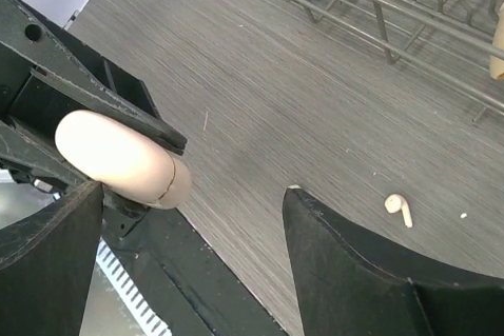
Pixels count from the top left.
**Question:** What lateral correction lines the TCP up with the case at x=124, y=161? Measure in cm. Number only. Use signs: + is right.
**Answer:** -2.3

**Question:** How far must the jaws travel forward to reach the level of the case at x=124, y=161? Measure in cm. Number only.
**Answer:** 0.7

